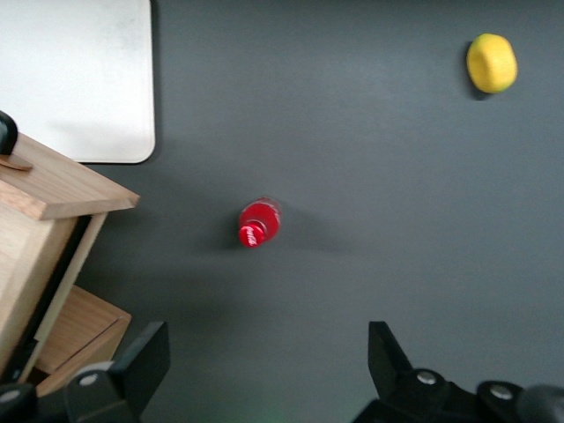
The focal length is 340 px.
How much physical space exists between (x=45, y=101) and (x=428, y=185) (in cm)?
62.2

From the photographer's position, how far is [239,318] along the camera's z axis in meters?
0.578

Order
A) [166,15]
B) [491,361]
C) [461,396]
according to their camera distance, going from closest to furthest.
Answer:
[461,396]
[166,15]
[491,361]

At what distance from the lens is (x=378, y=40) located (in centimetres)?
51.1

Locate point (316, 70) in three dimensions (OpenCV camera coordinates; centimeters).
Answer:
(4.7, -21.7, 51.9)

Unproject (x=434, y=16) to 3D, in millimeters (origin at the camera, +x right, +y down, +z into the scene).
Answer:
(222, -294, 505)

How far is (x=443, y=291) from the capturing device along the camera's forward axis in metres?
0.568

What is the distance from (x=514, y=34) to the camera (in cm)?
50.7

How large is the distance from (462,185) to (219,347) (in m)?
0.487

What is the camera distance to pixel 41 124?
0.535 m

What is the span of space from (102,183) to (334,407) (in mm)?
527

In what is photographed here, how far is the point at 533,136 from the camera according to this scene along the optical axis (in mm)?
529

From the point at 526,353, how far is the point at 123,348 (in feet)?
2.303

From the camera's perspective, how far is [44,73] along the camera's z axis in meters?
0.524

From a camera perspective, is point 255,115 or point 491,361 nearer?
point 255,115

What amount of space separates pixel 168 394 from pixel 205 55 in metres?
0.577

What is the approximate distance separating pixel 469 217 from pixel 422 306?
167 mm

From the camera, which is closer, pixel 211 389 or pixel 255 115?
pixel 255 115

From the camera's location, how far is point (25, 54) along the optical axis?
0.519 meters

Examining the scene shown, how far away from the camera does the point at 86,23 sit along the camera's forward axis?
513 millimetres

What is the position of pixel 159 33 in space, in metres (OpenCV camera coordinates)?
(-0.194, -0.272, 0.514)

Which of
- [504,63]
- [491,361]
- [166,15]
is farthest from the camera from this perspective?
[491,361]

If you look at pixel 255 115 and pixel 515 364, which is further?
pixel 515 364
